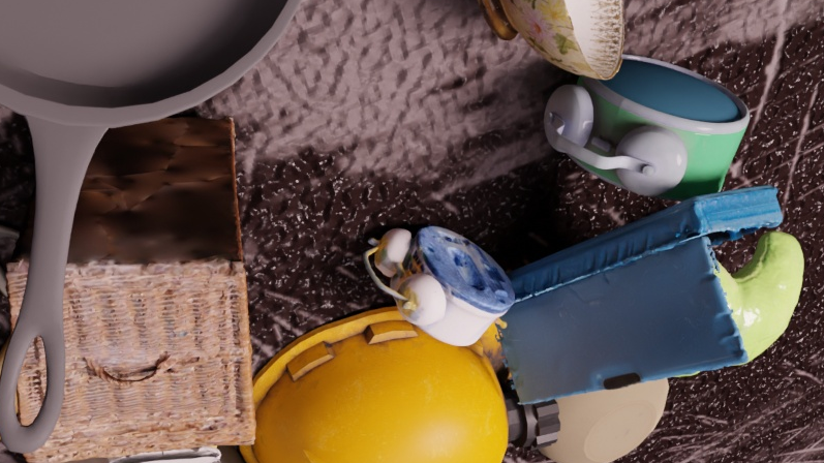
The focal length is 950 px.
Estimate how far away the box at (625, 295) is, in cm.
69.3
